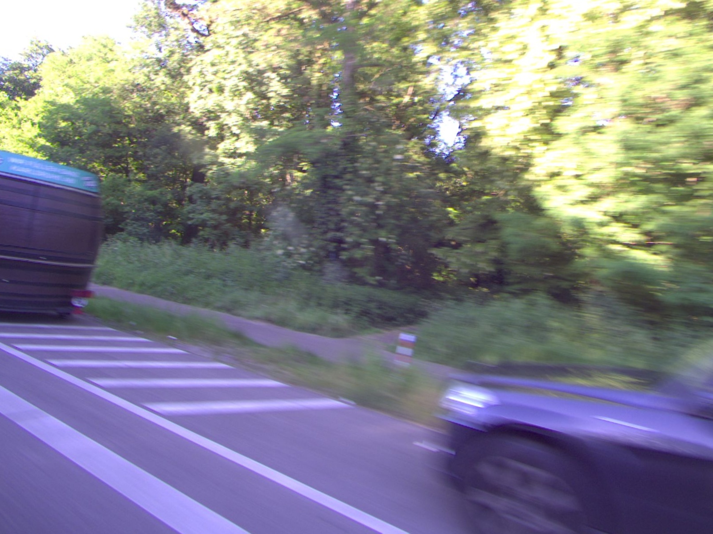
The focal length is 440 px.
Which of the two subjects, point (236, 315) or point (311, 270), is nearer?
point (236, 315)

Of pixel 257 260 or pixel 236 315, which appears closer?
pixel 236 315

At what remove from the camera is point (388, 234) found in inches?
519

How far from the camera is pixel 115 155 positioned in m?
22.7

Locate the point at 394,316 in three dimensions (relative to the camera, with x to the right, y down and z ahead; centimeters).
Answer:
(116, 144, 1310)

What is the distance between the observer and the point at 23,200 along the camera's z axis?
264 inches

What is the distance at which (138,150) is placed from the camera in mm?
22772

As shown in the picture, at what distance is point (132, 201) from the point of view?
836 inches

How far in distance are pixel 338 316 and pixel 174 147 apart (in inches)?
833

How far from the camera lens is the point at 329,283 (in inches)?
565

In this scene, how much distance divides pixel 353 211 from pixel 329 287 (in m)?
2.26

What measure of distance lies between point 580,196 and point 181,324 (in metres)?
9.06

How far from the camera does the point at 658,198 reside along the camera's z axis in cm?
840

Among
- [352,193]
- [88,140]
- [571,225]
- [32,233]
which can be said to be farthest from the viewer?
[88,140]

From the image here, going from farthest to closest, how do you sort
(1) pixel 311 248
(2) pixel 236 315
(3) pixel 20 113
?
(3) pixel 20 113
(1) pixel 311 248
(2) pixel 236 315

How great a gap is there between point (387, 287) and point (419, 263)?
3.77 m

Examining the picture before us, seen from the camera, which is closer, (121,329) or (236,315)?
(121,329)

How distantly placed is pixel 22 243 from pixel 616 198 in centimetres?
1099

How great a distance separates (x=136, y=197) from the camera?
21.5m

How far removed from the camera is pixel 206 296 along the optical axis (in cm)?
1306

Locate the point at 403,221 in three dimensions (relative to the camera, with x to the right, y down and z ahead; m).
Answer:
(1.46, -1.34, 13.58)

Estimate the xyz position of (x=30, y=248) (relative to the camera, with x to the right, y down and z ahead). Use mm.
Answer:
(-5226, -283, 7468)

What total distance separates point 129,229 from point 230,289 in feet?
30.9
